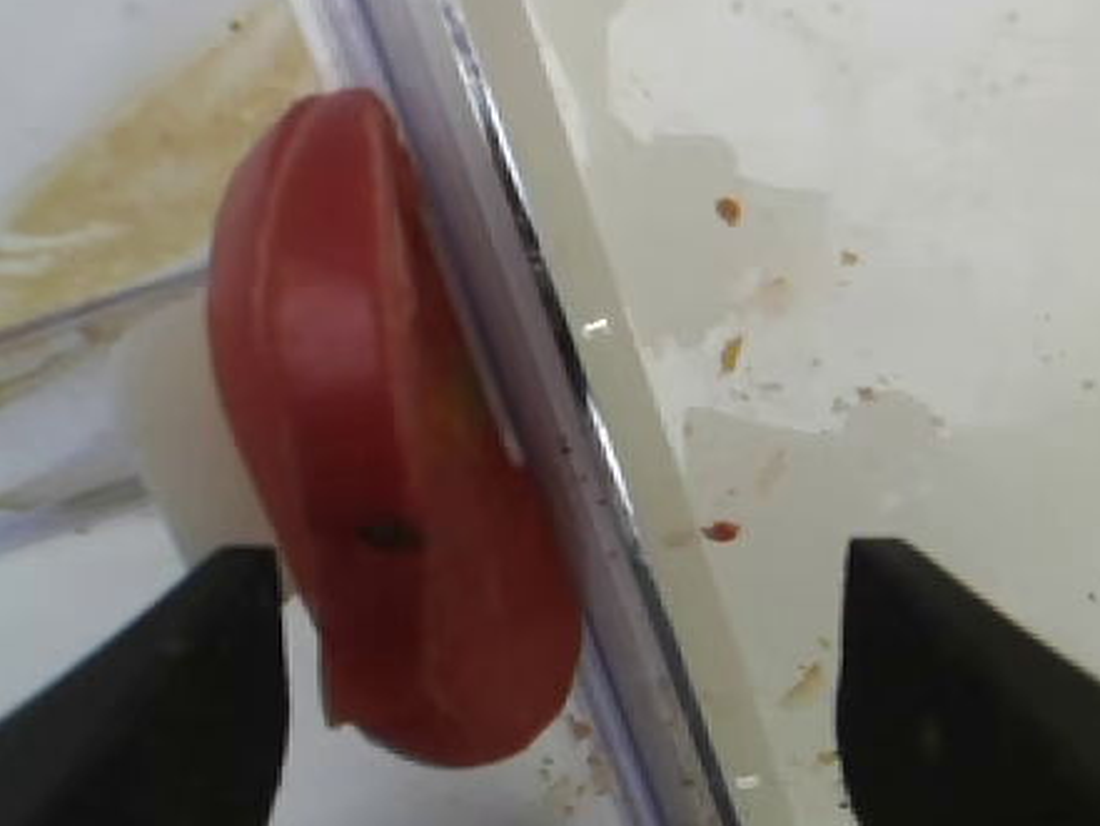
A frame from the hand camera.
Okay, and how long is the tomato slice @ 417,542?
[1] 0.15 metres
[2] 0.08 metres
[2] 0.08 metres

